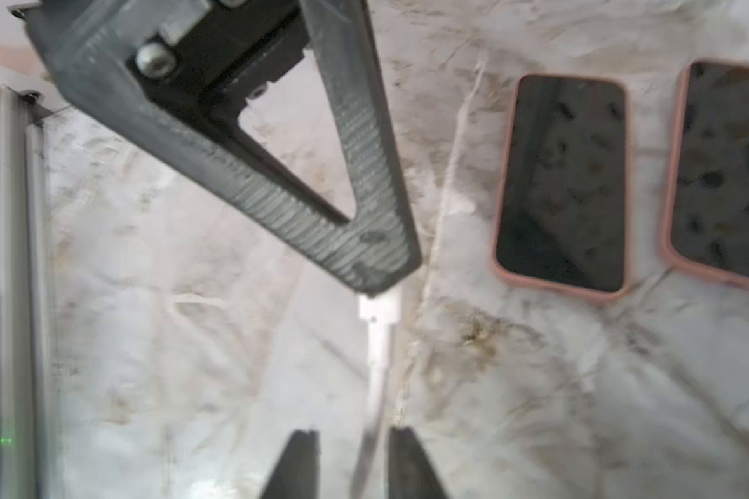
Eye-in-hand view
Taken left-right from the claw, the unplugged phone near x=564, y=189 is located 0.126m to the right.
